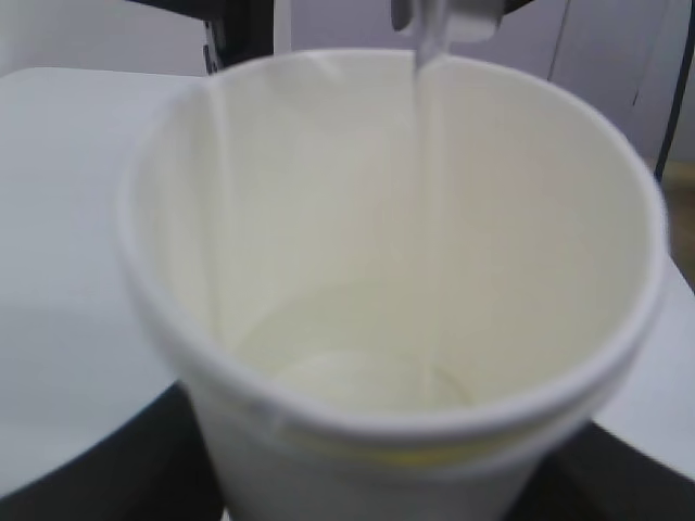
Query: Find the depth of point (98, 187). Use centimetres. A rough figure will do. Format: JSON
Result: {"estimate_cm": 35}
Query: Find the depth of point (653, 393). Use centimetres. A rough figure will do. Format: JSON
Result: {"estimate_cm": 23}
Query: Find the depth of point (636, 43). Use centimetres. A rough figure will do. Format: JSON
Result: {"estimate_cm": 81}
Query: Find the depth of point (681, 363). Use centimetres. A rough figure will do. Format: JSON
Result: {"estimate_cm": 24}
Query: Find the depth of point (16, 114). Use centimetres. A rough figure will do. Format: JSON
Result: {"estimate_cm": 44}
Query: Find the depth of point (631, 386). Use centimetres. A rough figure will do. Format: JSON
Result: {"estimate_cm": 23}
